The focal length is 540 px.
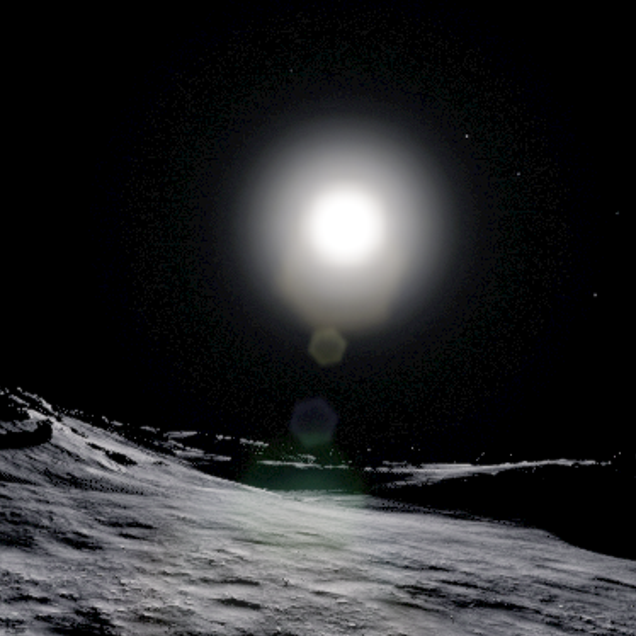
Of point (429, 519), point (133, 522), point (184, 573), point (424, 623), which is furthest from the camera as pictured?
point (429, 519)

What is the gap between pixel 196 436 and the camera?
196ft

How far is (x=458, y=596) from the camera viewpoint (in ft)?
25.9

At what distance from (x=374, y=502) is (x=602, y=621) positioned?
13.2m

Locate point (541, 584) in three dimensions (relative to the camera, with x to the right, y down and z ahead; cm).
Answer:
(409, 496, 939)

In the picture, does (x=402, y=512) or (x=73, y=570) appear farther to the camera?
(x=402, y=512)

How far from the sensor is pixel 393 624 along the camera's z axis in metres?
6.22

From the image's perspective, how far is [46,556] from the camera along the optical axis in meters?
7.43

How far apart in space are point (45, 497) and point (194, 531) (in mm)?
4069

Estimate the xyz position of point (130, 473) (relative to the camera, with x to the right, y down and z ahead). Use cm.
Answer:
(-685, 589, 1929)

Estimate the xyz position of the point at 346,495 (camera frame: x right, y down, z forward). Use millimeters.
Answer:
(1184, 7768, 22228)

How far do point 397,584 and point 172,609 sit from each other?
387 cm

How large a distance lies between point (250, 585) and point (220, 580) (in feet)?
1.49

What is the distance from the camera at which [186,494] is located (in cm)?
1719

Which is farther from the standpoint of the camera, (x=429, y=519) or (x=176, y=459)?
(x=176, y=459)

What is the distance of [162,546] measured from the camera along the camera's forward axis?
9.07m

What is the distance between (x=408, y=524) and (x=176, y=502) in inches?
269

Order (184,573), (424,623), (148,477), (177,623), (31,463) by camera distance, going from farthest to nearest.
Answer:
1. (148,477)
2. (31,463)
3. (184,573)
4. (424,623)
5. (177,623)

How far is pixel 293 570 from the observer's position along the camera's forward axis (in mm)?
8337

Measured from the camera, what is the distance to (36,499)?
11690 millimetres

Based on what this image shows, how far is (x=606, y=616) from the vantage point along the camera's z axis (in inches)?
308

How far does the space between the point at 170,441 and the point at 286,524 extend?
42.0 meters

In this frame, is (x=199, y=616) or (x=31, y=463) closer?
(x=199, y=616)
